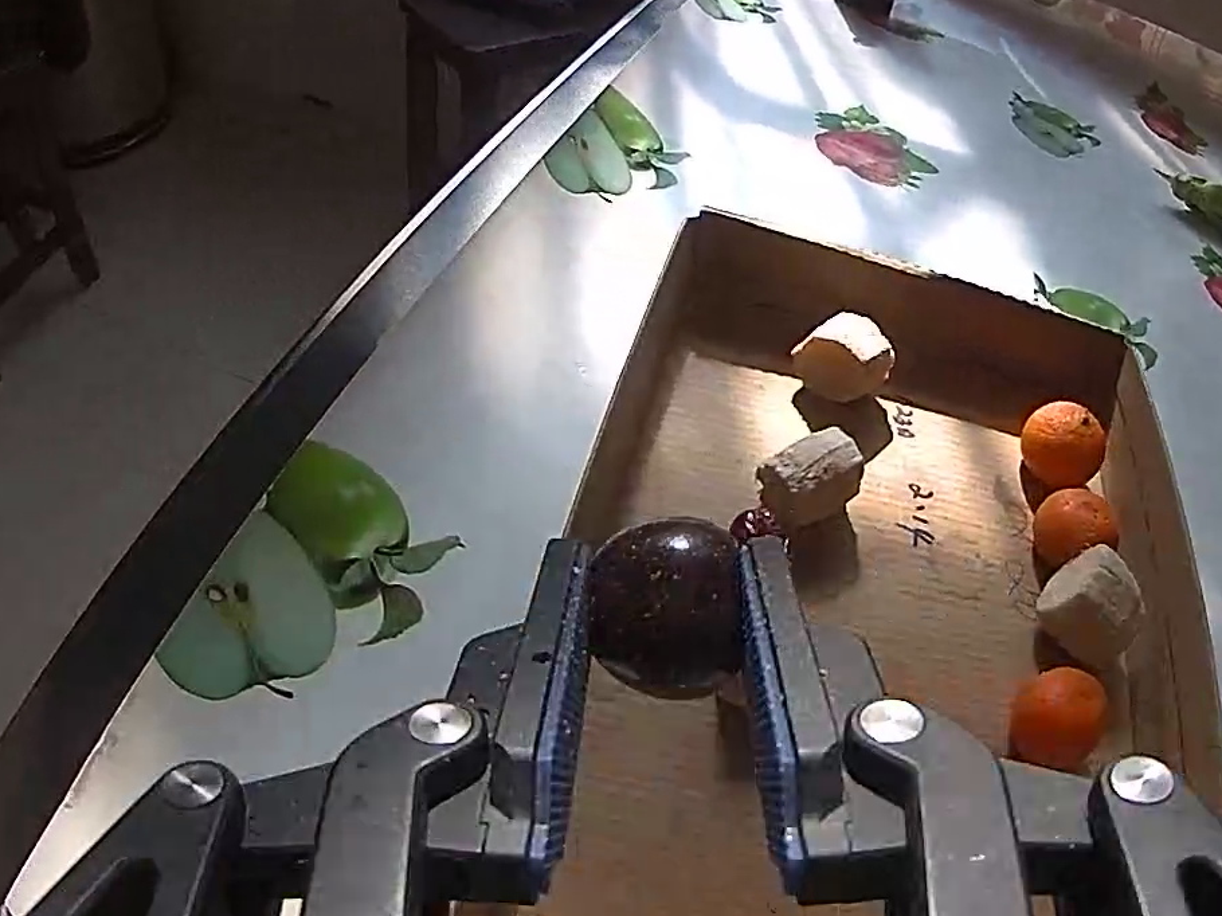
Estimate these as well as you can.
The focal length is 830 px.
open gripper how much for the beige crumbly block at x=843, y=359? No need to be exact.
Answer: 3 cm
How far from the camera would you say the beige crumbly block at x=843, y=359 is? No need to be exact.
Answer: 30 cm
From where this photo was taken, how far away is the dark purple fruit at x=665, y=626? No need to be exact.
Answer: 11 cm
